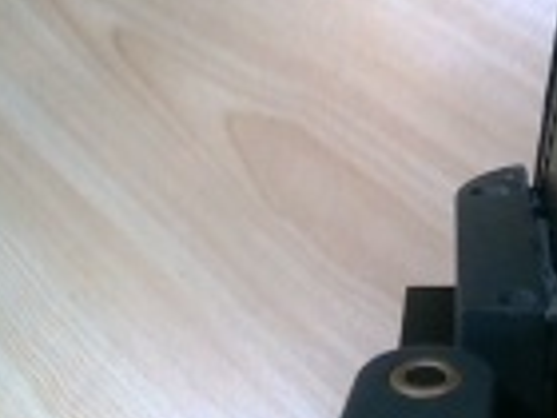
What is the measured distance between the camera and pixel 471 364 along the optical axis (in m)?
0.073

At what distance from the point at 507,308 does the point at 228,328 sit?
170mm

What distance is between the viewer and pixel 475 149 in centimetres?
20.6

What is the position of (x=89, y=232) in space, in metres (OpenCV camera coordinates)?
(-0.055, 0.007, 0.282)

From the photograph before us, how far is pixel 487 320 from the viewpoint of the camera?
7.7 centimetres

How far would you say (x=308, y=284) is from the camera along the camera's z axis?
229 mm

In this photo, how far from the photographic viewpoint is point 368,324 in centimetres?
21.6

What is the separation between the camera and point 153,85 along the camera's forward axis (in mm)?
276

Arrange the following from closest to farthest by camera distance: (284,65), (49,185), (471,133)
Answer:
(471,133) < (284,65) < (49,185)

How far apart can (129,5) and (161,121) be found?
4.3 cm

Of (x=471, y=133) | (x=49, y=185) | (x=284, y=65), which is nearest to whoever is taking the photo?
(x=471, y=133)

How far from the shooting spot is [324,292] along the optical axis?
22.6 centimetres

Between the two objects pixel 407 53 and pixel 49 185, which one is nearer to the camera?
pixel 407 53

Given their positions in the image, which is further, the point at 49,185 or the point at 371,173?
the point at 49,185

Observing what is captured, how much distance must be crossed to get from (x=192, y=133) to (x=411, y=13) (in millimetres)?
76

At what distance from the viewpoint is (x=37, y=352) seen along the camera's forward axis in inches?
11.28

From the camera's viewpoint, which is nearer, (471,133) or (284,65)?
(471,133)

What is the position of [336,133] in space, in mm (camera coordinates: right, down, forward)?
(16, -20, 232)

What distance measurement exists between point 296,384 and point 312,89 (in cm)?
7.8

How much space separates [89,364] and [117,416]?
1.9 cm

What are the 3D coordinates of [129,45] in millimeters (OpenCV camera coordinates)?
(-44, -51, 286)

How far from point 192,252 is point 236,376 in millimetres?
38

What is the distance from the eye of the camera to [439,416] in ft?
0.221
